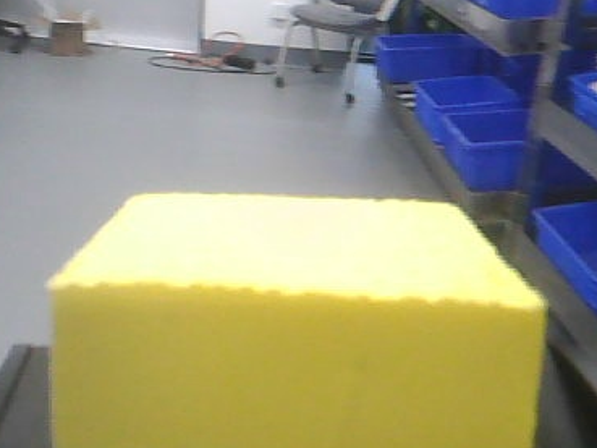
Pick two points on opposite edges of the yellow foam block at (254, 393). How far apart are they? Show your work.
Real size ≈ 4.7 cm
Edges: (50, 393), (537, 393)
Apparent size = 537 - 50 = 487 px
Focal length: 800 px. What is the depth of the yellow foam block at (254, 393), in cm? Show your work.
Distance from the camera = focal length × real size / apparent size = 800 × 4.7 / 487 = 7.7 cm
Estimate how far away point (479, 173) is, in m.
2.461
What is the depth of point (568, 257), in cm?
200.0
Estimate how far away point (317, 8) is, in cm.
419.9
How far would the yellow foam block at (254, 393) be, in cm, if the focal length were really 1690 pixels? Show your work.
Distance from the camera = focal length × real size / apparent size = 1690 × 4.7 / 487 = 16.3 cm
